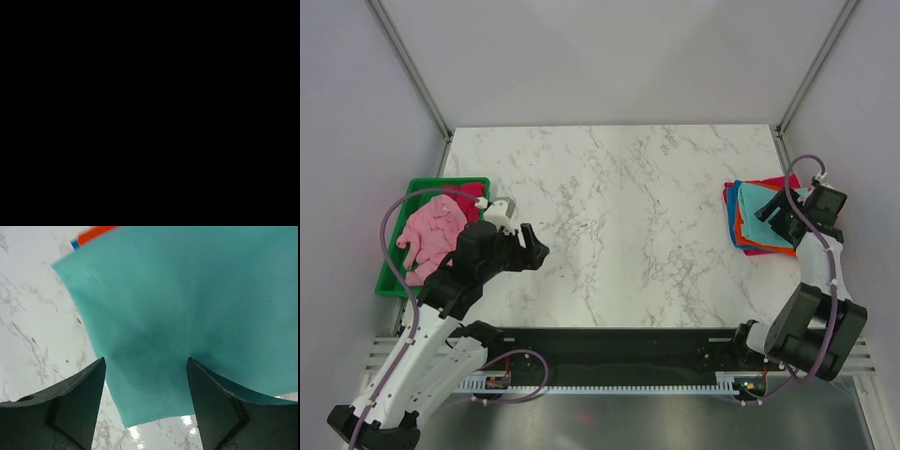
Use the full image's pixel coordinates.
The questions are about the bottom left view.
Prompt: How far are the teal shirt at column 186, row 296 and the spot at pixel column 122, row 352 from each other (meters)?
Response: approx. 0.077 m

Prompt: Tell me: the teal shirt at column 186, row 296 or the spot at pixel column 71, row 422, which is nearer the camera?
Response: the spot at pixel column 71, row 422

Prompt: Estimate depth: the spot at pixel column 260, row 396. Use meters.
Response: approx. 0.075 m

